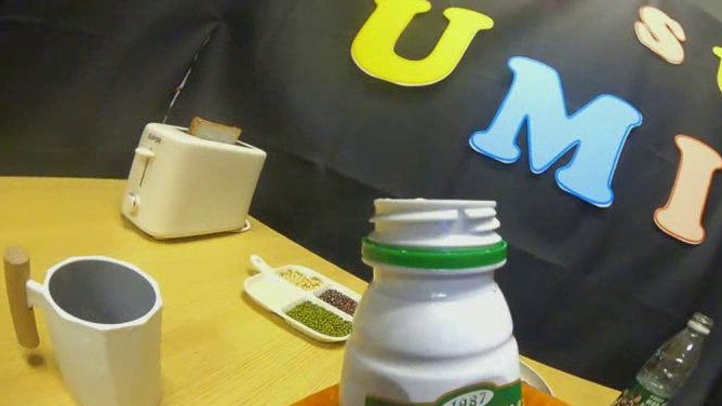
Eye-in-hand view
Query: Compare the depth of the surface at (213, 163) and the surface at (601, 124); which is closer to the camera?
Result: The surface at (213, 163)
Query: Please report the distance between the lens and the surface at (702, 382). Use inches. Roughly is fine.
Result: 18 in
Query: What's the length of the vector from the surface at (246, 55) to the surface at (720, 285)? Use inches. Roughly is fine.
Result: 54 in
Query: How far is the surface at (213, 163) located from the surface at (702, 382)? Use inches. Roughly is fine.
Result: 47 in
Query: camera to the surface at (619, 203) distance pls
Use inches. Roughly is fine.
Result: 23 in
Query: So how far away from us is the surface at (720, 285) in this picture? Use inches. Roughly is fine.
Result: 19 in
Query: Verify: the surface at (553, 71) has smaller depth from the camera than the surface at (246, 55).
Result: Yep
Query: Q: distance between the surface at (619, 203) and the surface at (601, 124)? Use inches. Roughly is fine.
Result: 8 in
